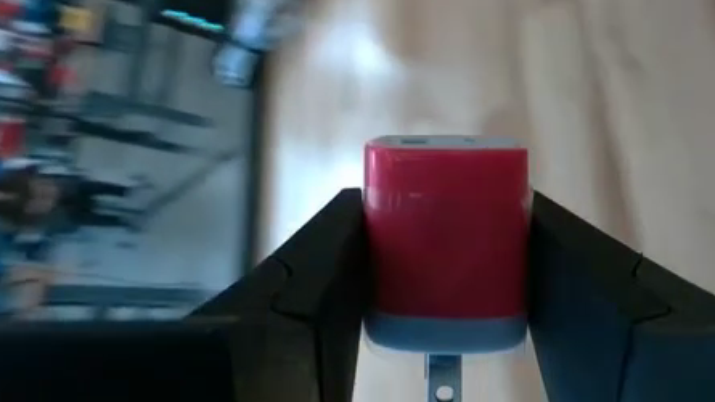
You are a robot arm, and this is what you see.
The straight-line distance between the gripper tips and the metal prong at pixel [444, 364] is 28 millimeters.
